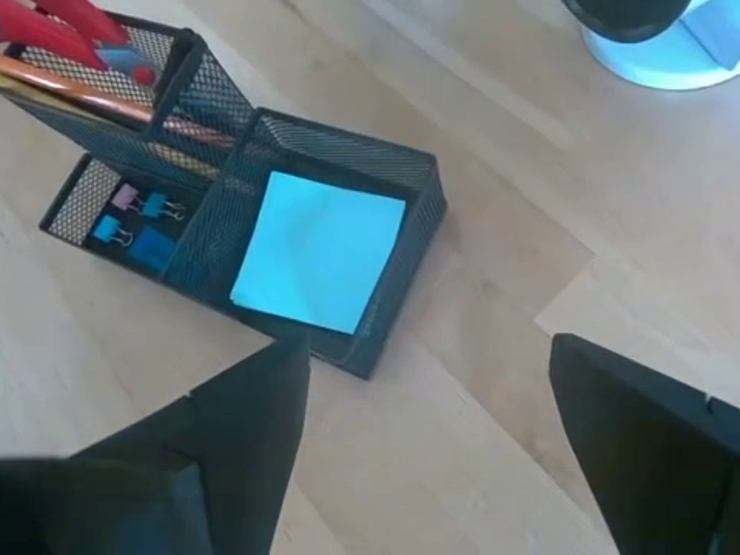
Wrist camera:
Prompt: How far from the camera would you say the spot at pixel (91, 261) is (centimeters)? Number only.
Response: 32.1

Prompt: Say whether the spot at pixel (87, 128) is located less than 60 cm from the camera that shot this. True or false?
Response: True.

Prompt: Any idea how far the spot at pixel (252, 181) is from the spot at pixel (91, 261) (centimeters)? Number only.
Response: 12.7

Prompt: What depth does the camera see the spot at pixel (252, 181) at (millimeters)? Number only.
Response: 276

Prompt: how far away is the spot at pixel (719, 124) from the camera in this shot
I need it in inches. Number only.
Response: 9.9

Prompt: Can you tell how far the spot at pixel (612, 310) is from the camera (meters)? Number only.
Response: 0.237

